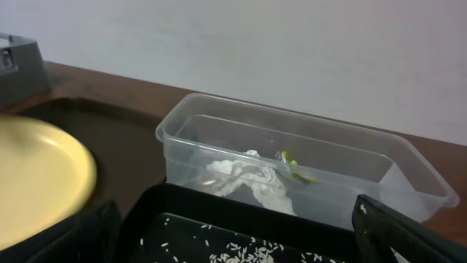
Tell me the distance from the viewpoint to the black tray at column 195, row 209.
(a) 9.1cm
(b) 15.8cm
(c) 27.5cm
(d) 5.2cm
(c)
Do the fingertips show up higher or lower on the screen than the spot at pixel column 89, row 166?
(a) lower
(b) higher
(a)
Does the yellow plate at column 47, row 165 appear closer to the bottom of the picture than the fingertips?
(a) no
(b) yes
(a)
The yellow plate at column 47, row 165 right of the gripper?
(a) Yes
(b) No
(b)
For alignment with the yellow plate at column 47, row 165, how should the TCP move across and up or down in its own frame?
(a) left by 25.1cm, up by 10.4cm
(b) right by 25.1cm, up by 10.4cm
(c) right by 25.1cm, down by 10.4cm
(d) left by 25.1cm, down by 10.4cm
(d)
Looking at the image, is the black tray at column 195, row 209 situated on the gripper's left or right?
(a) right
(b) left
(b)
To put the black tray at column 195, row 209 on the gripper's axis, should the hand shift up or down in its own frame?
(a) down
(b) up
(a)
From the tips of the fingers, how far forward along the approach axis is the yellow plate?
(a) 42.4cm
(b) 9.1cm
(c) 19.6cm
(c)
